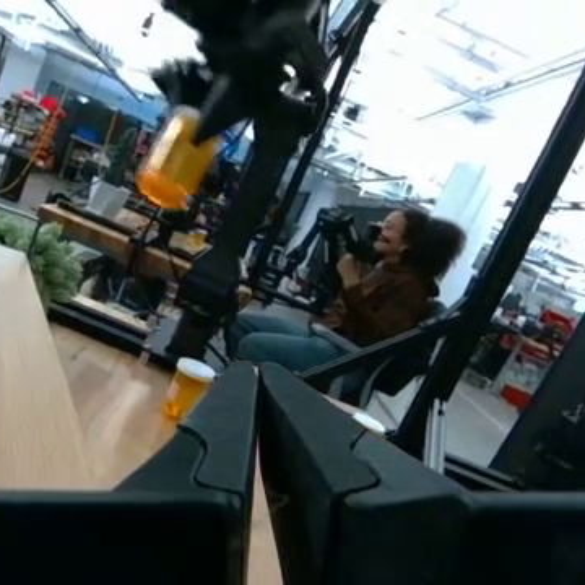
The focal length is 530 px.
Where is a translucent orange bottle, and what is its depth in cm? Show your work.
Pixel: (177, 161)
Edge pixels: (154, 203), (197, 125)
Size in the image = √((197 − 154)² + (203 − 125)²) = 89 px
Actual size ≈ 6.6 cm
Distance from the camera = focal length × actual size ÷ size in the image = 530 × 6.6 ÷ 89 = 39.3 cm
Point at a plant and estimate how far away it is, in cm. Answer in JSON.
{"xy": [2, 228], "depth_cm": 62.3}
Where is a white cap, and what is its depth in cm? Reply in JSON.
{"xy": [192, 368], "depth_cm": 62.0}
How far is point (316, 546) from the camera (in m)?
0.067
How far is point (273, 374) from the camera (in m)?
0.097
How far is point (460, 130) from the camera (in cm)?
463.6
